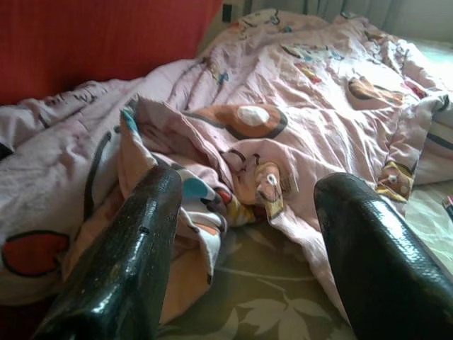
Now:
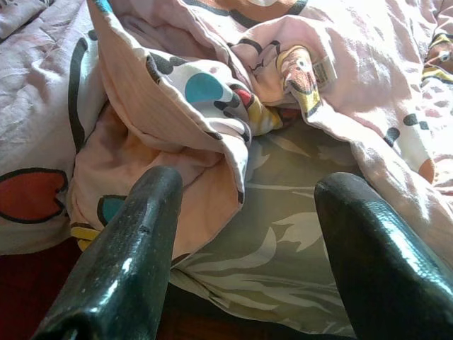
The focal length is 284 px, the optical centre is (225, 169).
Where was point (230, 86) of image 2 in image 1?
[214, 188]
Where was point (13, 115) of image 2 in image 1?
[42, 186]
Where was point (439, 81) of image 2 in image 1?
[387, 199]
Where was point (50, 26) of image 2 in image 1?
[86, 119]
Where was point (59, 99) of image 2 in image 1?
[80, 178]
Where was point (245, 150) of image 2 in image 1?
[218, 241]
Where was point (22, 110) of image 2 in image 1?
[50, 183]
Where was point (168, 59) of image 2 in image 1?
[170, 164]
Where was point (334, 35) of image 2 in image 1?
[299, 158]
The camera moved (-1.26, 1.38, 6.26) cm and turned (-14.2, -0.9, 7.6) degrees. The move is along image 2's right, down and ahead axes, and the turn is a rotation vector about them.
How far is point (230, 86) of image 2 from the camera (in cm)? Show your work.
Match in image 1: (214, 188)
Lens distortion: small
With the camera's turn undone = (214, 188) rotated by (14.2, 0.9, -7.6) degrees = (216, 118)
Disparity in y = 118 - 86 = 32 px
Pixels from centre = 118 - 169 = -51 px
Depth = (focal length · move down - pixels from centre · move ahead) / disparity = (284 · 1.38 - (-51) · 6.26) / 32 = (391.92 - (-319.26)) / 32 = 711.18 / 32 = 22.2 cm
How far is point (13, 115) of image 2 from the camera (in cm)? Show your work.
Match in image 1: (42, 186)
Lens distortion: small
With the camera's turn undone = (42, 186) rotated by (14.2, 0.9, -7.6) degrees = (46, 139)
Disparity in x = 46 - 13 = 33 px
Pixels from centre = 46 - 225 = -179 px
Depth = (focal length · move right - pixels from centre · move ahead) / disparity = (284 · (-1.26) - (-179) · 6.26) / 33 = (-357.84 - (-1120.54)) / 33 = 762.7 / 33 = 23.1 cm
